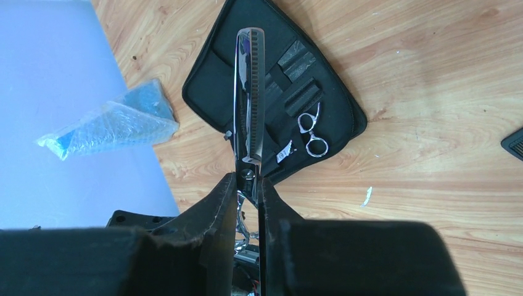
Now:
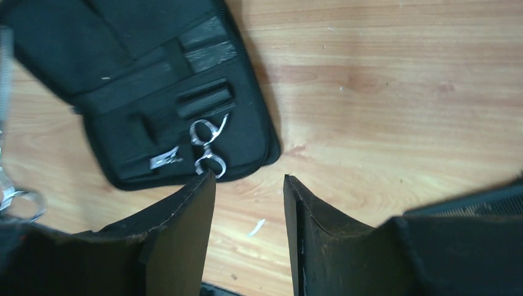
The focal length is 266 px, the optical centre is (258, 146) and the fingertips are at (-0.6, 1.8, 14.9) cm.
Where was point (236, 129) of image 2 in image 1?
[329, 112]
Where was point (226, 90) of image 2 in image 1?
[315, 86]
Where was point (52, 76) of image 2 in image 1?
[212, 116]
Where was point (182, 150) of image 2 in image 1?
[295, 142]
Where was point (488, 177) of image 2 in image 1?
out of view
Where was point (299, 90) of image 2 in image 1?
[366, 66]
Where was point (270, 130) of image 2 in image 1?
[353, 105]
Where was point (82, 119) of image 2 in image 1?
[230, 142]
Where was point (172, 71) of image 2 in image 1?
[278, 87]
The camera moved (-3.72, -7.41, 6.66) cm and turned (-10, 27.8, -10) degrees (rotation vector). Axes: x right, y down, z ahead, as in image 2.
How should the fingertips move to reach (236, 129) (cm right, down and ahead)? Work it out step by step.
Match in image 1: (329, 112)
Lens distortion: small
Corrected for the turn = (329, 112) rotated by (10, -27.8, 10) degrees = (207, 65)
Shift in y = 65 - 129 = -64 px
Pixels from centre = 65 - 146 = -81 px
Depth = (focal length · move down - pixels from centre · move ahead) / shift = (266 · (-7.41) - (-81) · 6.66) / (-64) = (-1971.06 - (-539.46)) / (-64) = -1431.6 / (-64) = 22.4 cm
Right of the camera = (x - centre x) · depth / focal length = (236 - 258) · 22.4 / 266 = -1.9 cm
Down from the camera = (y - centre y) · depth / focal length = (129 - 146) · 22.4 / 266 = -1.4 cm
From the fingertips = (right, down, depth) - fingertips = (-1.9, -1.4, 22.4) - (-0.6, 1.8, 14.9) = (-1.3, -3.2, 7.5) cm
Would closing now pinch that exact spot? no
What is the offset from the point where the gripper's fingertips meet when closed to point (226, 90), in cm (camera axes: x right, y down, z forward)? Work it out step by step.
Match in image 1: (315, 86)
Lens distortion: small
Corrected for the turn = (315, 86) rotated by (10, -27.8, 10) degrees = (198, 33)
Shift in y = 33 - 90 = -57 px
Pixels from centre = 33 - 146 = -113 px
Depth = (focal length · move down - pixels from centre · move ahead) / shift = (266 · (-7.41) - (-113) · 6.66) / (-57) = (-1971.06 - (-752.58)) / (-57) = -1218.48 / (-57) = 21.4 cm
Right of the camera = (x - centre x) · depth / focal length = (226 - 258) · 21.4 / 266 = -2.6 cm
Down from the camera = (y - centre y) · depth / focal length = (90 - 146) · 21.4 / 266 = -4.5 cm
From the fingertips = (right, down, depth) - fingertips = (-2.6, -4.5, 21.4) - (-0.6, 1.8, 14.9) = (-2.0, -6.3, 6.5) cm
Would closing now pinch that exact spot? no
